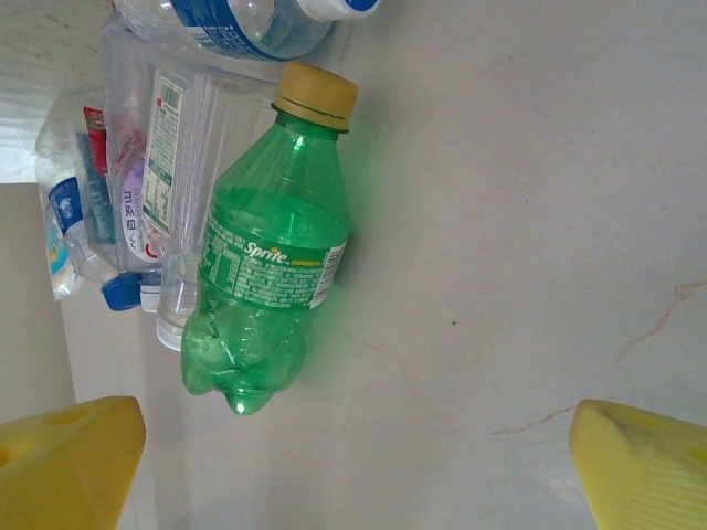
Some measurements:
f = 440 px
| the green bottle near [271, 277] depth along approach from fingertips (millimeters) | 81 |
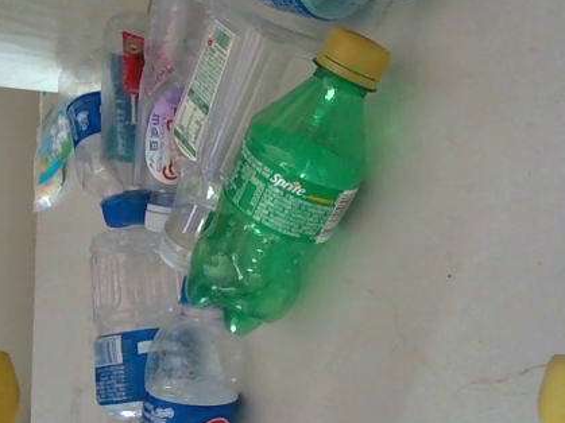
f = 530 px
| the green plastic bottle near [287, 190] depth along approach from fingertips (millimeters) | 140 |
